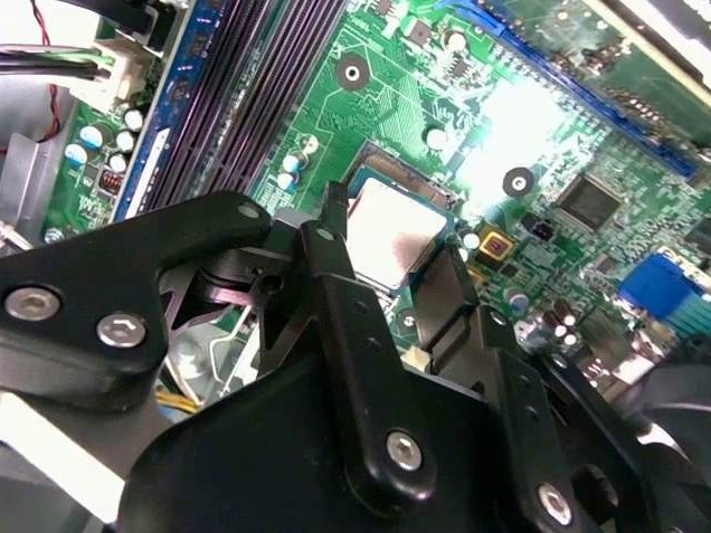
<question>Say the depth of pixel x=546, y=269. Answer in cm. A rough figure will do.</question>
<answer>Somewhere near 19 cm.</answer>
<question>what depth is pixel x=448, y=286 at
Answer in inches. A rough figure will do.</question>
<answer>5 in, roughly.</answer>
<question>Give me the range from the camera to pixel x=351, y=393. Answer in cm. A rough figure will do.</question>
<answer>Pixel x=351, y=393 sits about 7 cm away.</answer>
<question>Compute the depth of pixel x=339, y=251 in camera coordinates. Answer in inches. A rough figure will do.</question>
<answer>It's about 4 in away.</answer>
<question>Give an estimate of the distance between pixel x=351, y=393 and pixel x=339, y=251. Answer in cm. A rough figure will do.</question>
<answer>That's roughly 5 cm.</answer>
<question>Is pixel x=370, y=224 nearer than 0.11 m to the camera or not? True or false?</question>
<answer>false</answer>
